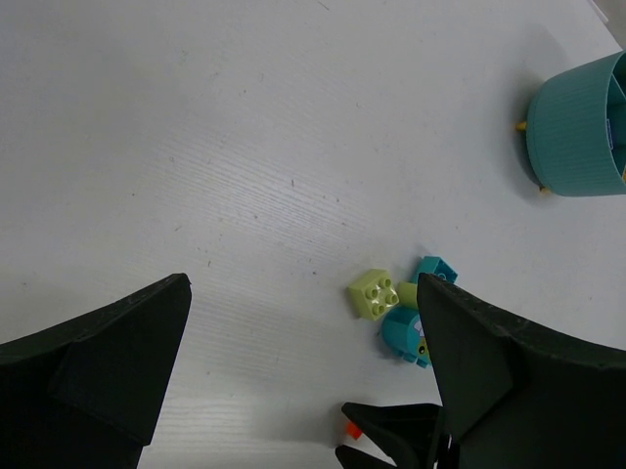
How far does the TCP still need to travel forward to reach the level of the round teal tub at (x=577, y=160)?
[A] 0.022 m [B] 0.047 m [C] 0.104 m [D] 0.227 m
D
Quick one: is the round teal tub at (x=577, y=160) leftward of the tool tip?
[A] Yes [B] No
B
